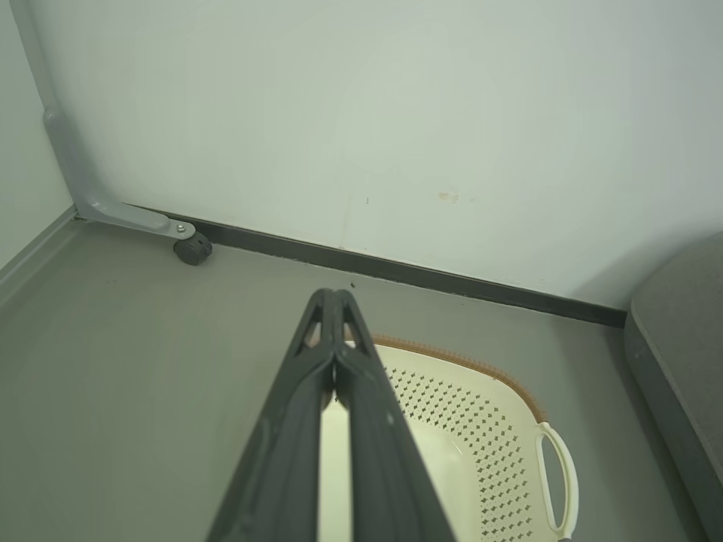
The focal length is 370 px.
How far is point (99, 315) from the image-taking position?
53.9cm

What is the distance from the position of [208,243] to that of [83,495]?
42.3 centimetres

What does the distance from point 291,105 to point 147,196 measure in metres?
0.34

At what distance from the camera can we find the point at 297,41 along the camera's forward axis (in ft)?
1.55

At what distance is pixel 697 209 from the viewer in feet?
1.96

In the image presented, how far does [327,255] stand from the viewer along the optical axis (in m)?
0.71

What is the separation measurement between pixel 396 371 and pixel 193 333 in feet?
1.08

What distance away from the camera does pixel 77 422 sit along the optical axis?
1.410 feet

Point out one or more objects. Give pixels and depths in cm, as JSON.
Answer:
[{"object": "basket", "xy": [486, 422], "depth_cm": 49.3}]

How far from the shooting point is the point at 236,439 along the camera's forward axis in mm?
466

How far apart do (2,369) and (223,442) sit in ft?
1.09

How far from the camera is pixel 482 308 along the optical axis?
0.75m

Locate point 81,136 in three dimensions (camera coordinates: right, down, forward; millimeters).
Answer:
(-469, -229, 569)

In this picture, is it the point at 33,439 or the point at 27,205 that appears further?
the point at 27,205

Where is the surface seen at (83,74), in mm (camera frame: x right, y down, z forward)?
(-414, -296, 504)

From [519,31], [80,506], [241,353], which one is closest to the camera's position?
[80,506]

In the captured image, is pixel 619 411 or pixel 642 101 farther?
pixel 619 411

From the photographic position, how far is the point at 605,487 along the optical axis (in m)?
0.54
